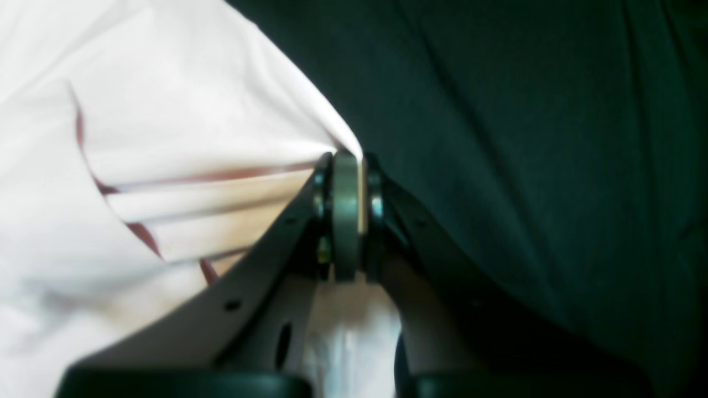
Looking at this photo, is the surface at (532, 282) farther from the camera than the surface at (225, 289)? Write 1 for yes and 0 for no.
1
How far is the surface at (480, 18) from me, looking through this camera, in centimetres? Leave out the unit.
16.4
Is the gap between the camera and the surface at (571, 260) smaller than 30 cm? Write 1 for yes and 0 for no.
1
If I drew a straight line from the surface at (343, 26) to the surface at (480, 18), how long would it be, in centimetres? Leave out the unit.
7.5
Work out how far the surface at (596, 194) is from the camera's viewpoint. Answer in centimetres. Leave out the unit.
16.7
